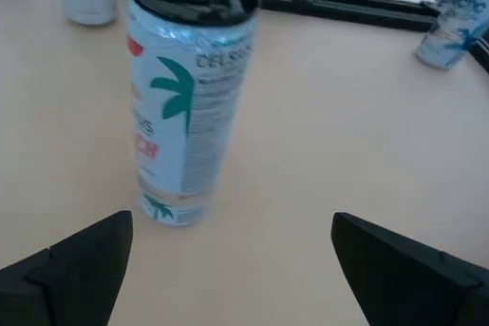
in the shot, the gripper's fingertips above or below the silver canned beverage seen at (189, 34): Below
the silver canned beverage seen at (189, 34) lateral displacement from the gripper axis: Left 1.7 centimeters
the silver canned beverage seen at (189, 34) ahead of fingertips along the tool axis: 3.1 centimeters
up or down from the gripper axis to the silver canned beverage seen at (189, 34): Up
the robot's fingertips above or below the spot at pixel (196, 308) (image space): Above
